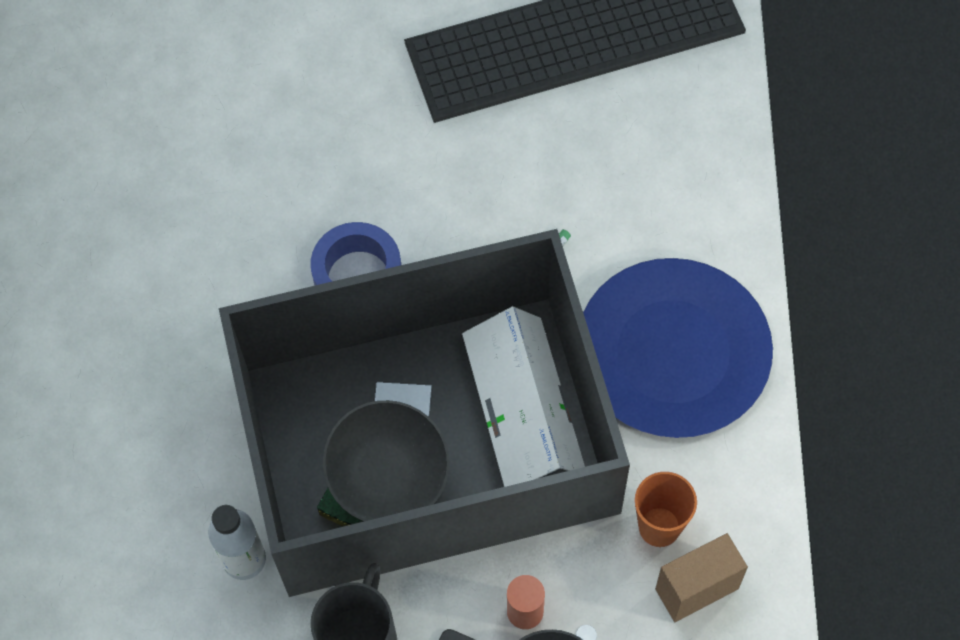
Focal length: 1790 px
Of the keyboard @ <556, 47> and the cylinder @ <525, 602>, the camera is farther from the keyboard.
Straight-line distance, the keyboard @ <556, 47> to the box @ <522, 397>: fifty-three centimetres.
The box @ <522, 397> sits two hundred eight centimetres from the camera.
